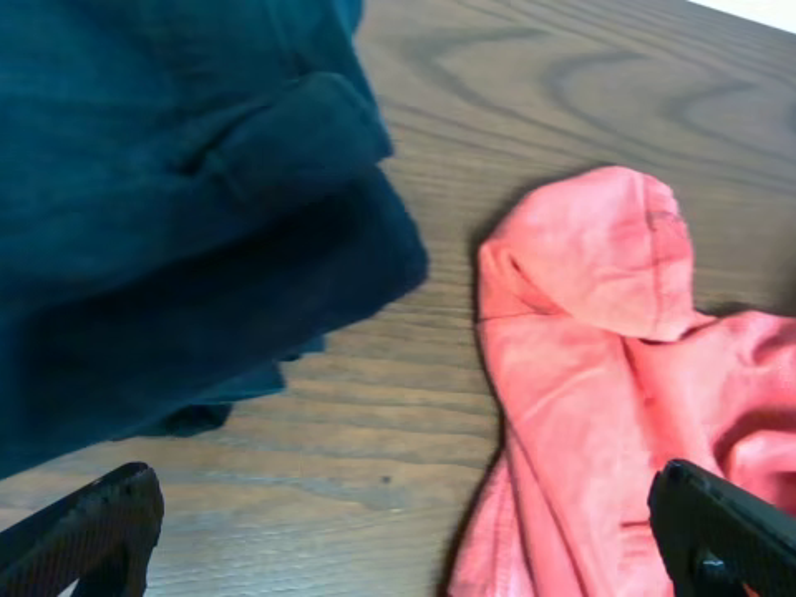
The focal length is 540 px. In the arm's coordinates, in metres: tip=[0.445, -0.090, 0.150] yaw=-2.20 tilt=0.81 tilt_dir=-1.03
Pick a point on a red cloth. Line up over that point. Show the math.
Red cloth: at (790, 400)
Spot straight below the gripper: (270, 464)
Offset right in the image ≈ 0.307 m
Offset up in the image ≈ 0.037 m
Image right, in the arm's axes = (cos(yaw), sin(yaw)) = (cos(-2.20), sin(-2.20)) = (-0.589, -0.808)
Image up, in the arm's axes = (-sin(yaw), cos(yaw)) = (0.808, -0.589)
Move = offset right · image right + offset up · image up = 0.307 · (-0.589, -0.808) + 0.037 · (0.808, -0.589) = (-0.151, -0.270) m
New position = tip + move = (0.445, -0.090) + (-0.151, -0.270) = (0.294, -0.360) m
Distance to move = √((-0.151)² + (-0.270)²) = 0.309 m
Lined up before moving (within 0.02 m)? 0.309 ≥ 0.02, so no
